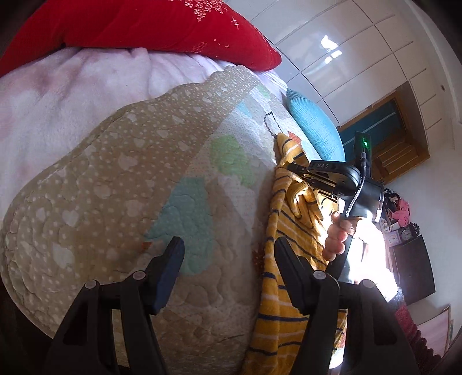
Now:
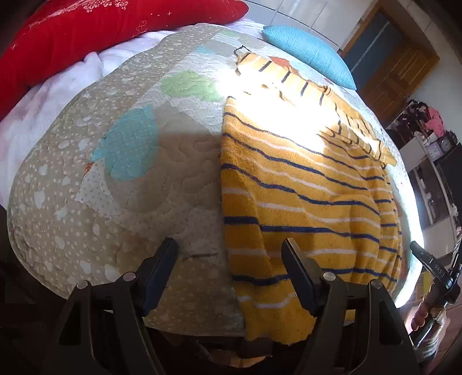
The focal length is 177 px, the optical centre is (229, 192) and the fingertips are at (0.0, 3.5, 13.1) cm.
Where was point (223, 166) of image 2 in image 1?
[265, 274]
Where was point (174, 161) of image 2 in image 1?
[225, 260]
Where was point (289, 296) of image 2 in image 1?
[279, 357]
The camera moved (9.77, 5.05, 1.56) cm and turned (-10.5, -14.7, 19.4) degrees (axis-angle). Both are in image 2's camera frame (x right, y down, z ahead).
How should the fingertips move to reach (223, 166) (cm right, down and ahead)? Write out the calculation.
In image 1: (265, 274)
Lens distortion: small
Without the rotation = (265, 274) rotated by (10.5, 14.7, -19.4) degrees = (333, 219)
Shift in x = 333 − 223 = 110 px
Pixels from centre = 333 − 229 = 104 px
Depth = (focal length × move right − pixels from centre × move ahead) / shift = (177 × 9.77 − 104 × 1.56) / 110 = (1729.29 − 162.24) / 110 = 1567.05 / 110 = 14.2 cm
Right of the camera = (x − centre x) × depth / focal length = (223 − 229) × 14.2 / 177 = -0.5 cm
Down from the camera = (y − centre y) × depth / focal length = (166 − 192) × 14.2 / 177 = -2.1 cm
Offset = (right, down, depth) − fingertips = (-0.5, -2.1, 14.2) − (0.0, 3.5, 13.1) = (-0.5, -5.6, 1.1) cm
Between the fingers? no
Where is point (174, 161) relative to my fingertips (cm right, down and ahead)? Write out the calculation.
In image 1: (225, 260)
Lens distortion: small
Without the rotation = (225, 260) rotated by (10.5, 14.7, -19.4) degrees = (287, 217)
Shift in x = 287 − 174 = 113 px
Pixels from centre = 287 − 229 = 58 px
Depth = (focal length × move right − pixels from centre × move ahead) / shift = (177 × 9.77 − 58 × 1.56) / 113 = (1729.29 − 90.48) / 113 = 1638.81 / 113 = 14.5 cm
Right of the camera ≈ -4.7 cm
Down from the camera ≈ -2.6 cm
Offset = (right, down, depth) − fingertips = (-4.7, -2.6, 14.5) − (0.0, 3.5, 13.1) = (-4.7, -6.1, 1.4) cm
Between the fingers? no
